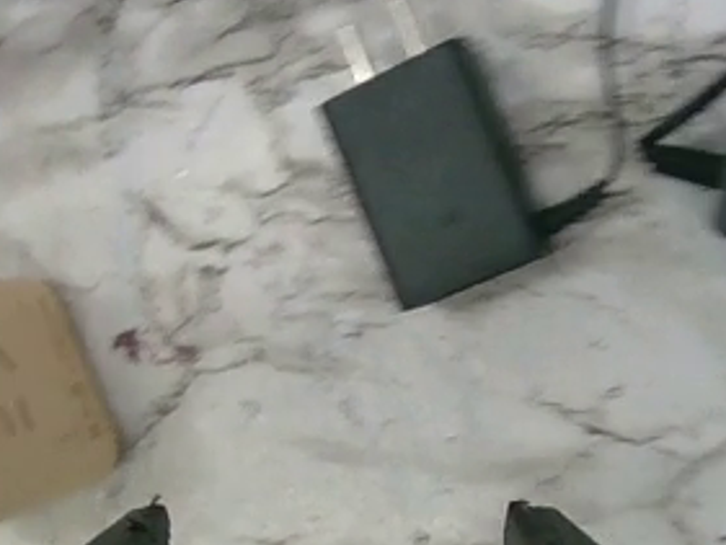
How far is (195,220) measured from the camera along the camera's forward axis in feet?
0.860

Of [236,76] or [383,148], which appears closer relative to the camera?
[383,148]

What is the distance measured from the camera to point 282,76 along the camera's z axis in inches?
9.96

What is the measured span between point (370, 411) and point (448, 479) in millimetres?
25

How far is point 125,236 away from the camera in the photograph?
268 millimetres

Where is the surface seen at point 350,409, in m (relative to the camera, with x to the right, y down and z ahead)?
(-0.003, 0.034, 0.251)

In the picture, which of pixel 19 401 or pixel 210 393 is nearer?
pixel 19 401

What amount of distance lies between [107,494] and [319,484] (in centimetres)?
6.3

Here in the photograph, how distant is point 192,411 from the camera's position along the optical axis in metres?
0.265

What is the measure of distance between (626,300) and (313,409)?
8.1 cm

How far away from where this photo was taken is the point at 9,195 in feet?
0.915

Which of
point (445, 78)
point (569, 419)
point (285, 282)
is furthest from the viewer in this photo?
point (285, 282)

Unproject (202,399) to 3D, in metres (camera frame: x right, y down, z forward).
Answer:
(-0.042, 0.033, 0.264)

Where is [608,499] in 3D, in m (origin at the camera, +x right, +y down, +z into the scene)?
(0.058, 0.053, 0.232)

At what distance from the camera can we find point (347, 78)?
0.248 m

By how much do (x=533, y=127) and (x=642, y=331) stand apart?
0.172 ft

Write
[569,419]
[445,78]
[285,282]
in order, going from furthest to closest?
[285,282]
[569,419]
[445,78]

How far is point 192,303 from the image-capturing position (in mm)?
263

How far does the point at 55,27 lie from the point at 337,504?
143mm

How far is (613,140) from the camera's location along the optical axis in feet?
0.751

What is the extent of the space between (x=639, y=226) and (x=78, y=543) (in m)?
0.173

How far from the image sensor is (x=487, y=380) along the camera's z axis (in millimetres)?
240
